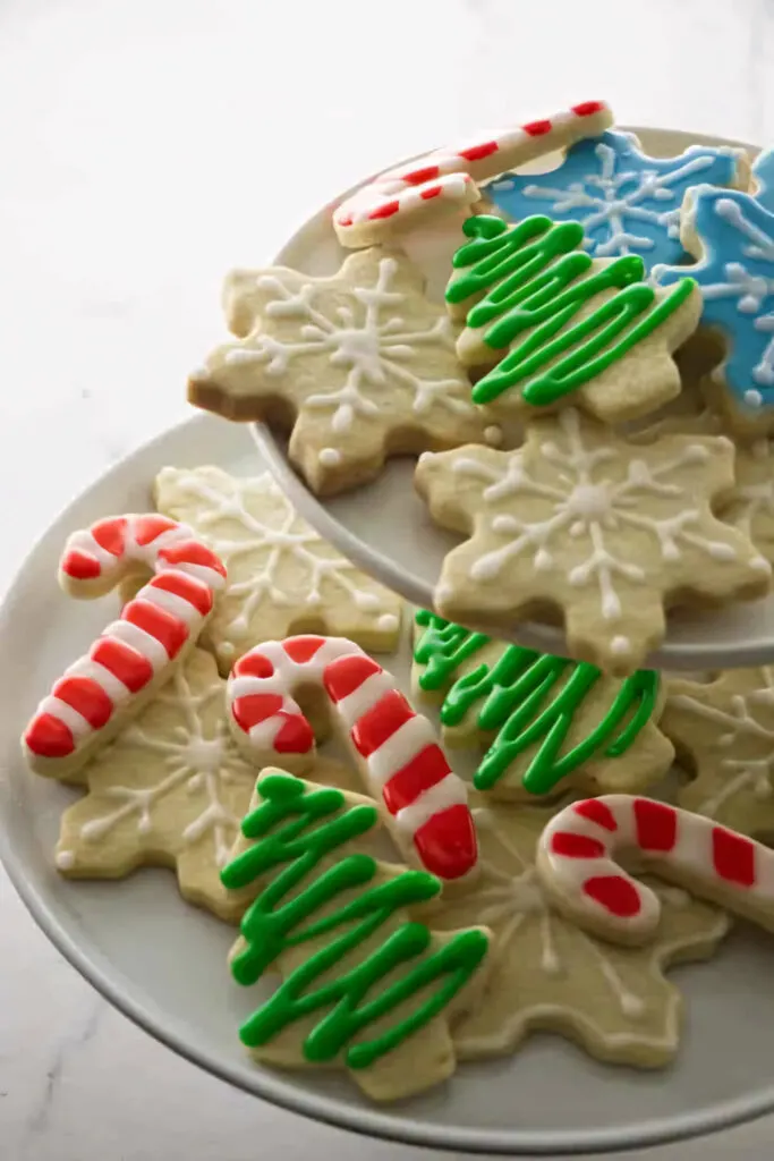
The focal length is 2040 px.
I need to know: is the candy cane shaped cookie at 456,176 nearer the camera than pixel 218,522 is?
Yes.
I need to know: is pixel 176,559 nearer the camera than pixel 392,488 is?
No.
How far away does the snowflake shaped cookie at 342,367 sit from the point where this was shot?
About 19.7 inches.
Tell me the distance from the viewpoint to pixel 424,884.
About 20.8 inches.
